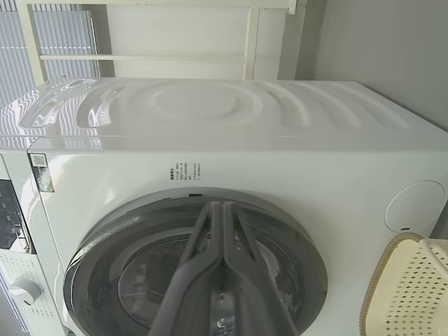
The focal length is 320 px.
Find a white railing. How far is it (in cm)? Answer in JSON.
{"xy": [254, 2], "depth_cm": 105.4}
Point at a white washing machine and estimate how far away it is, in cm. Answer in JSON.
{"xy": [95, 166], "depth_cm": 44.0}
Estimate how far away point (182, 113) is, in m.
0.549
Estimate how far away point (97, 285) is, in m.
0.512
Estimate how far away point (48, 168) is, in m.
0.439
